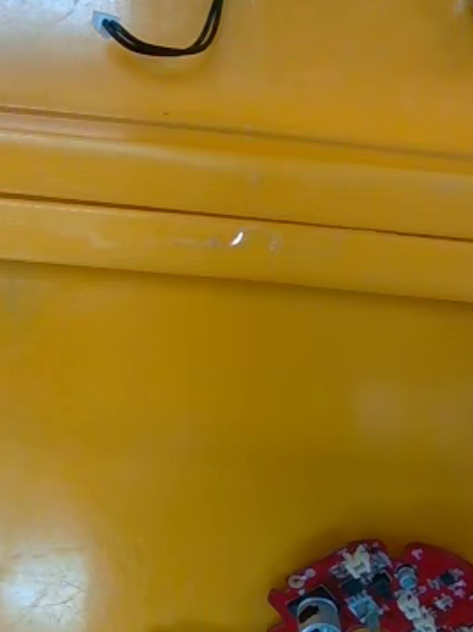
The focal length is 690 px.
Q: Point x=192, y=594 vs point x=422, y=268: is the first one nearer the camera?
A: Nope
Q: Point x=305, y=206 vs point x=127, y=608: is the first one nearer the camera?
A: Yep
Q: Point x=261, y=252 vs point x=266, y=310: is the first one nearer the camera?
A: Yep
Q: Depth to point x=431, y=622, please. In millimeters, please.
A: Approx. 270 millimetres
Q: How long would a straight line from point x=266, y=310 to point x=422, y=268 be in millimeters?
A: Approx. 75 millimetres
Q: Tell me the distance between point x=261, y=252 and point x=431, y=622. In millimeters, please.
A: Approx. 178 millimetres
